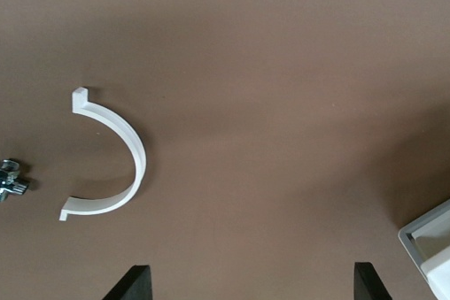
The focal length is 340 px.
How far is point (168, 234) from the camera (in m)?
0.523
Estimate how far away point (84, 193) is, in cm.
47.5
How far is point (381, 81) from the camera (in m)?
0.445
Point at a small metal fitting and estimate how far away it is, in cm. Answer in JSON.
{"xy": [7, 179], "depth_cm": 43.7}
